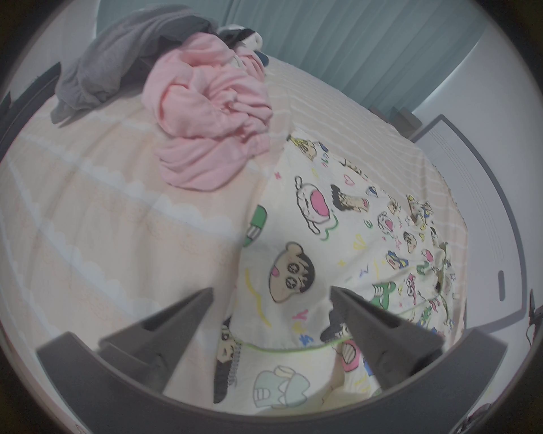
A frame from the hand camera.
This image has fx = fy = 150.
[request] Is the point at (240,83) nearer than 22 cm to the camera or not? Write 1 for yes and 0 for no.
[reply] 1
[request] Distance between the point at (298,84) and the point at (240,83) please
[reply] ~42.6 cm
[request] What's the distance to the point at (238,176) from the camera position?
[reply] ~13.7 cm
